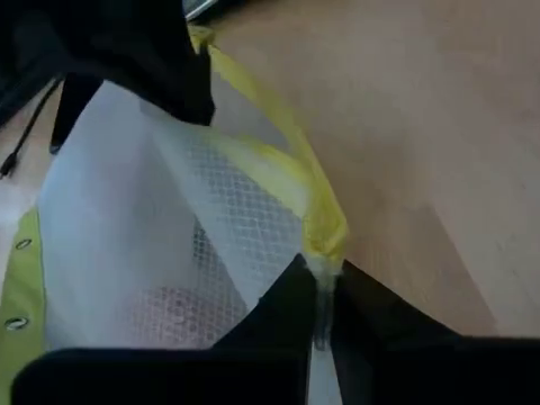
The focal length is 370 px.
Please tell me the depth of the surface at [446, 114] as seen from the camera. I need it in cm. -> 17.6
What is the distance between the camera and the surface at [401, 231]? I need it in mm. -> 165
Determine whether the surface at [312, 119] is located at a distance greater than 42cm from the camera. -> no
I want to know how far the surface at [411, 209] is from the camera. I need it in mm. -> 167
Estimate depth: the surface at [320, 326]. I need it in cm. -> 9.2
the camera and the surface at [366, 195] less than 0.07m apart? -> no
